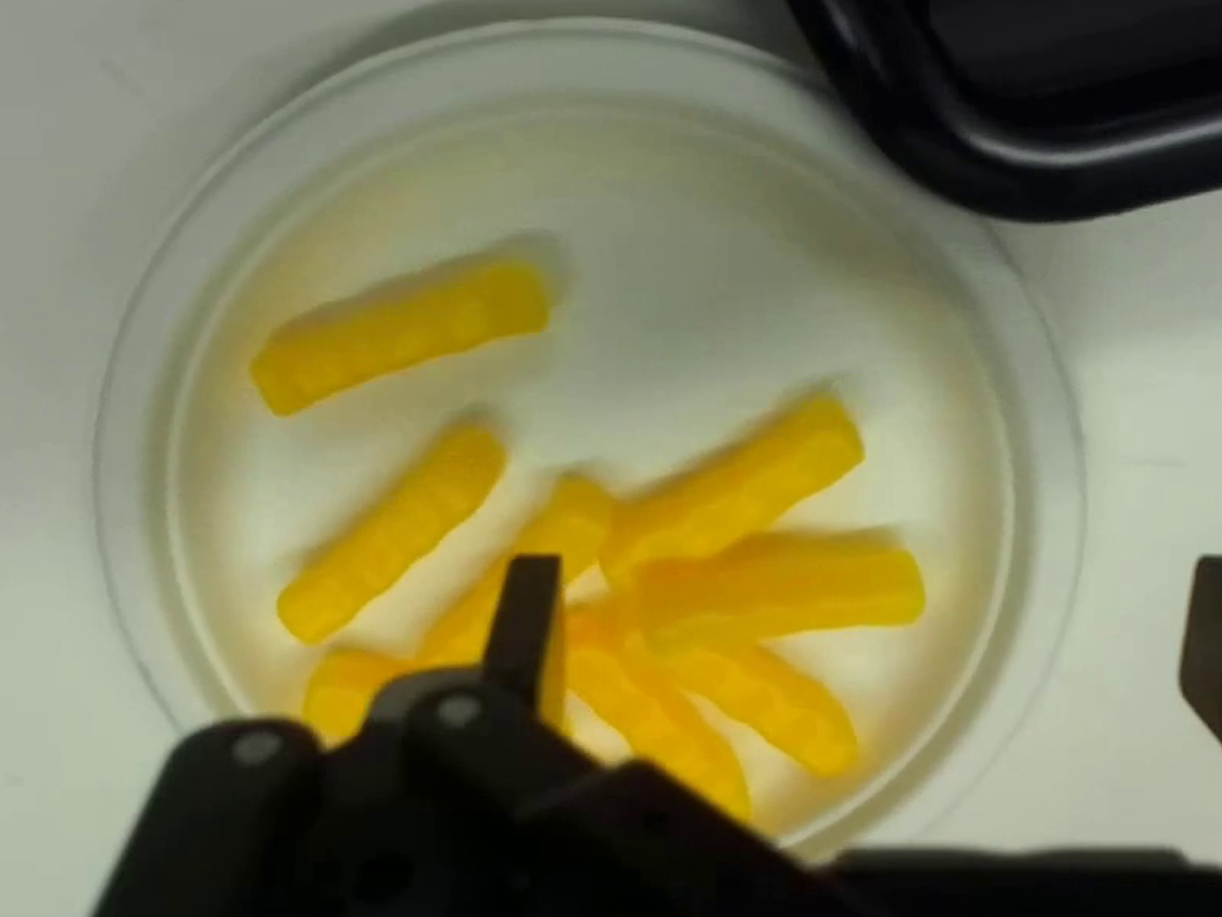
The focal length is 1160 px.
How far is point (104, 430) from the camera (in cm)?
20.7
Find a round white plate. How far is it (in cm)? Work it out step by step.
Location: (770, 274)
Edge pixels: (128, 317), (1081, 507)
Size in pixels = √((1081 − 128)² + (507 − 317)²) = 972 px
Real size ≈ 17.3 cm
Distance from the camera = focal length × real size / size in pixels = 1160 × 17.3 / 972 = 20.6 cm
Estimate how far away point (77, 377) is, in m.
0.212
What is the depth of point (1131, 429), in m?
0.214
